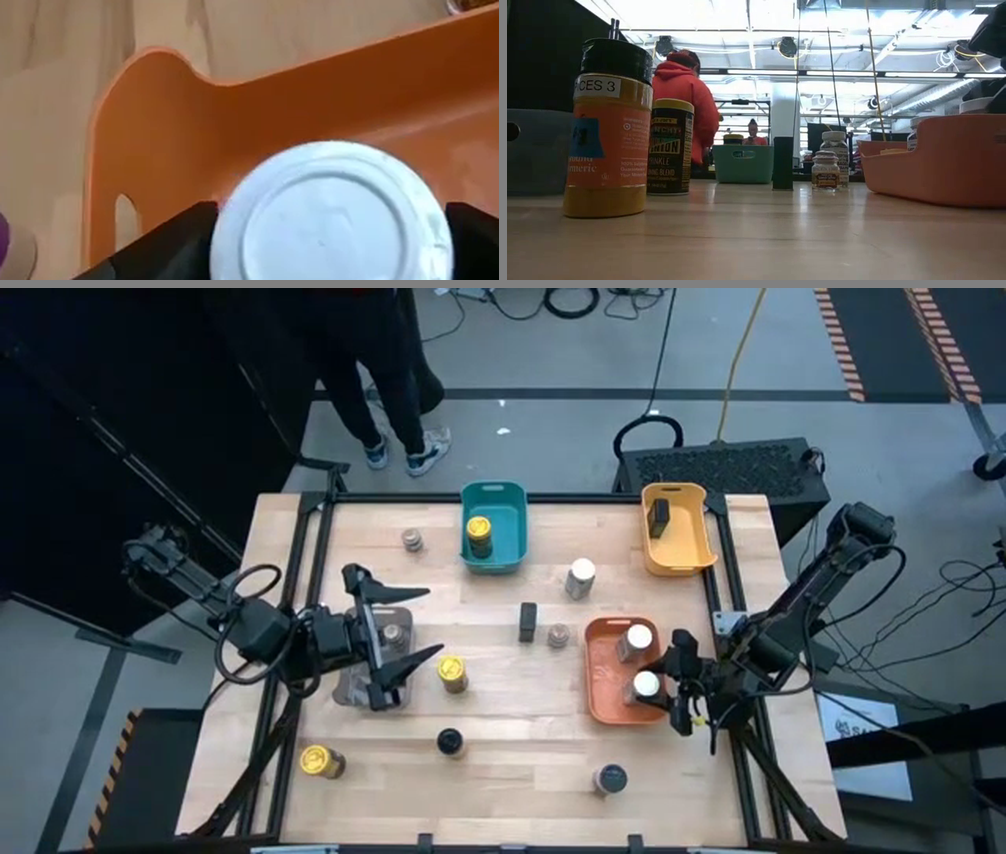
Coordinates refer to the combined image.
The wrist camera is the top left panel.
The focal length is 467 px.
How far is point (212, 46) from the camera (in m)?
0.273
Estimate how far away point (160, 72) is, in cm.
17.1
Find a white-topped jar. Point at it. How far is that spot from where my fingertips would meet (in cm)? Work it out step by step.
Where the fingertips would meet: at (331, 217), depth ~ 10.9 cm
White-topped jar: at (330, 258), depth ~ 7.9 cm
Forward = object depth - fingertip depth = 7.9 - 10.9 = -3.0 cm
Right of the fingertips ~ -0.3 cm
Down from the fingertips ~ 0.2 cm
Distance = sqrt(forward**2 + right**2 + down**2) = sqrt((-3.0)**2 + (-0.3)**2 + 0.2**2) = 3.0 cm
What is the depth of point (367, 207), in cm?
8.3
